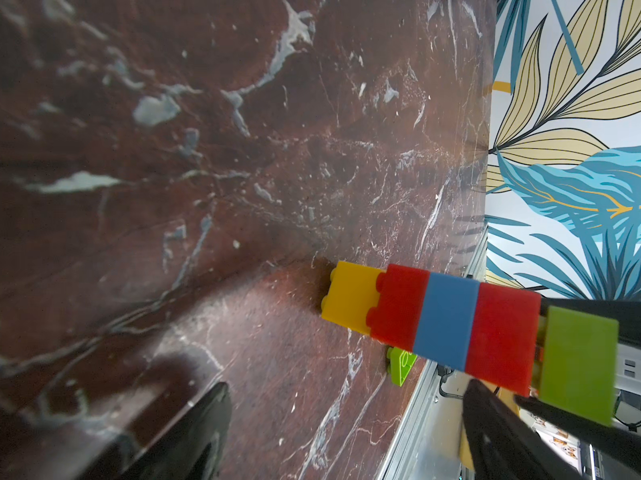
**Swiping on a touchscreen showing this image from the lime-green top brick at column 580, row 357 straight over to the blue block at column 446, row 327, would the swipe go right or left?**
left

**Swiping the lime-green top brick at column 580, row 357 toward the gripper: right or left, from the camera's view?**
left

